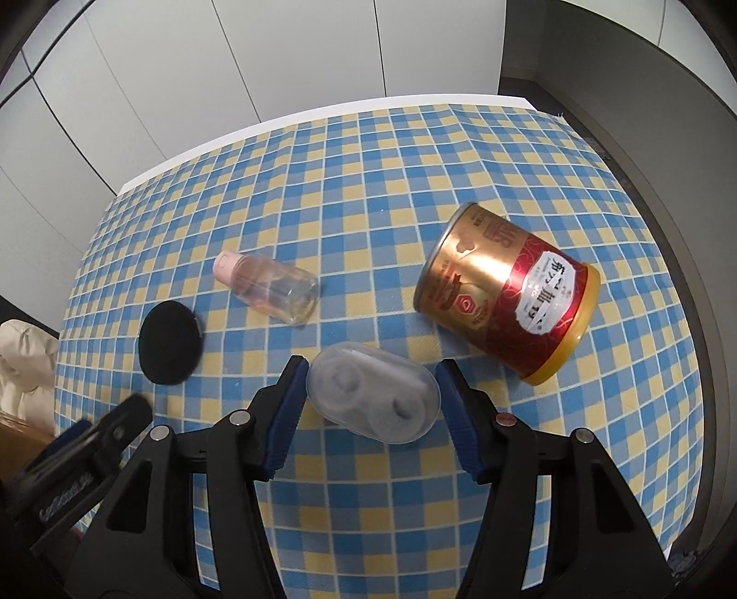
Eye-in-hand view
Input: Of the pink cap at (225,267) and pixel (292,62), which sits deeper in the scene?
Output: pixel (292,62)
Input: Of the checked cloth at (369,184) and pixel (161,169), which sits deeper in the scene?
Output: pixel (161,169)
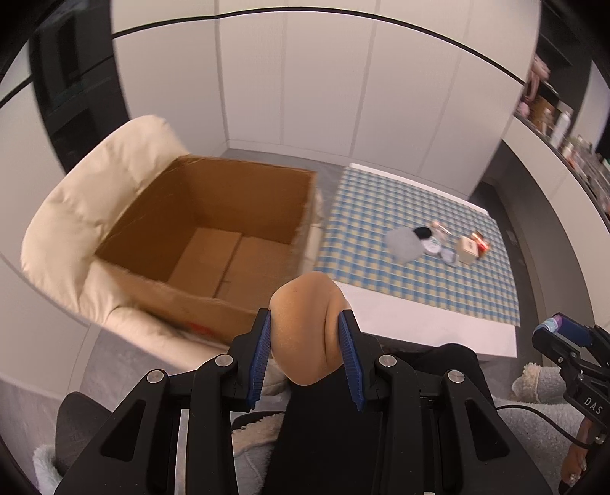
Input: Of the open box at (213,236) and the tan sponge at (305,327), which sits deeper in the scene?
Output: open box
Input: Of pixel (312,369) and pixel (139,172), which sits deeper in the scene?
Output: pixel (139,172)
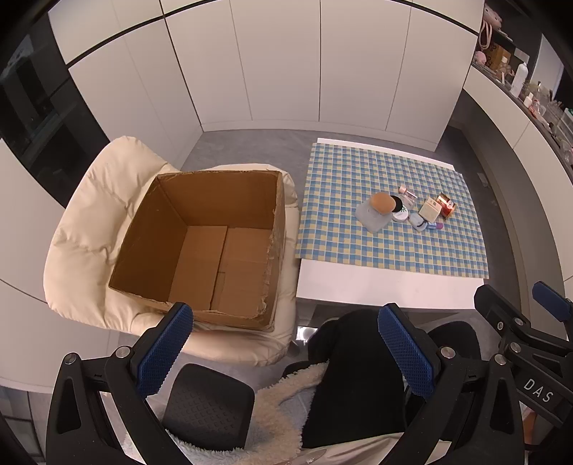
Input: Of the cardboard box at (200,247) and pixel (264,114), which sits deeper in the scene?
Output: pixel (264,114)
Input: Of pixel (338,293) and pixel (256,352), which sits deeper in the scene?
Output: pixel (338,293)
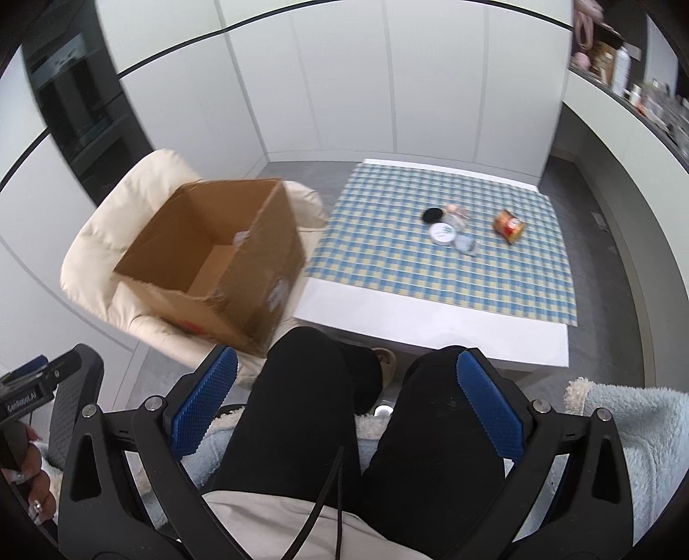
Input: Of the red can at (509,225) and pixel (269,159), which sits deeper in the scene?
Output: pixel (269,159)
Input: Of pixel (240,61) and the checked desk at (431,276), which sits deeper in the scene?
Output: pixel (240,61)
